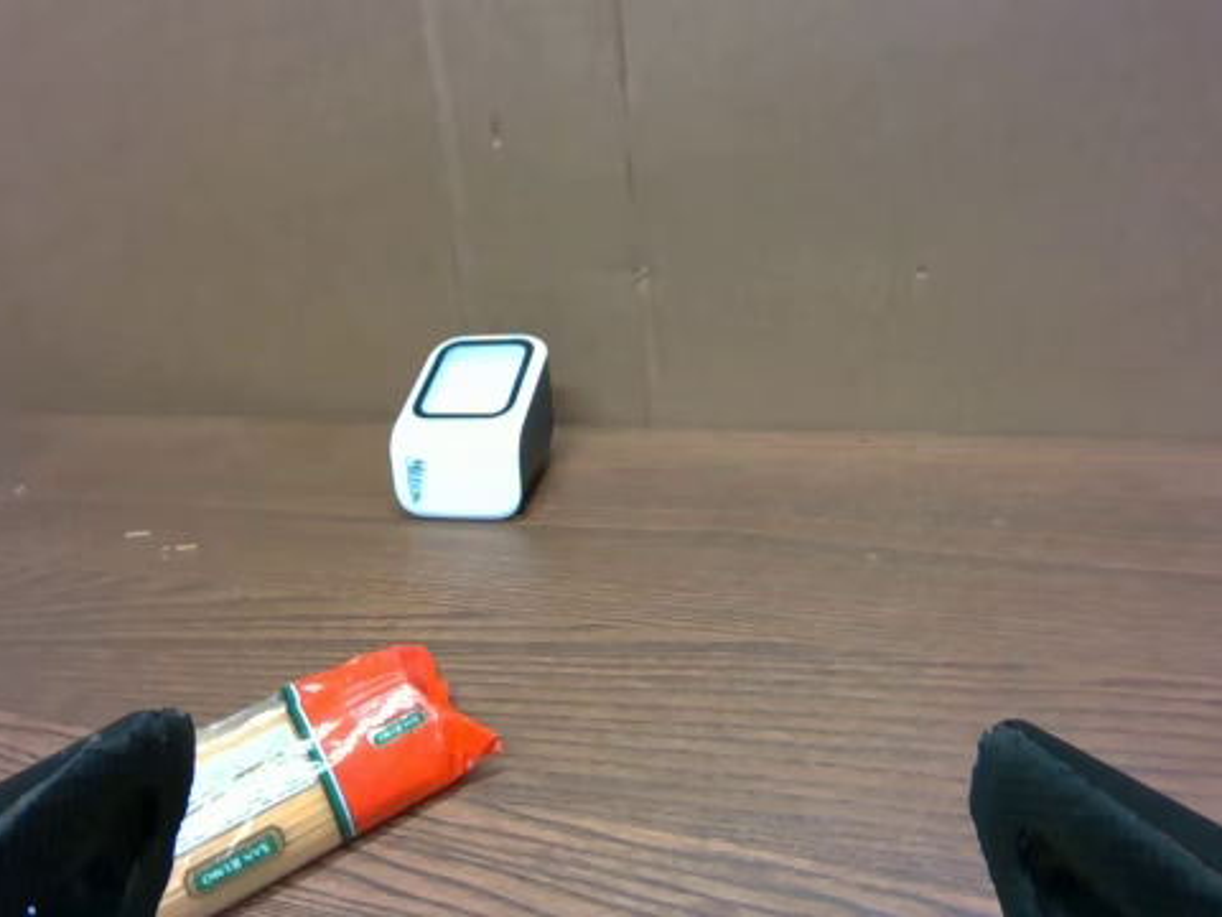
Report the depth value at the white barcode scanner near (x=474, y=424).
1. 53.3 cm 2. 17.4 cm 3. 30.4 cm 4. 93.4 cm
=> 1.
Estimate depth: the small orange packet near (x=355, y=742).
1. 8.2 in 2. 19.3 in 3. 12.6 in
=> 3.
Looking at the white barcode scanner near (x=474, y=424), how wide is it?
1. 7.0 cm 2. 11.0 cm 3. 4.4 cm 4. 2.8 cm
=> 2.
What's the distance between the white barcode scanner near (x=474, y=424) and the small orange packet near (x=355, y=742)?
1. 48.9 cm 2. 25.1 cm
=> 2.
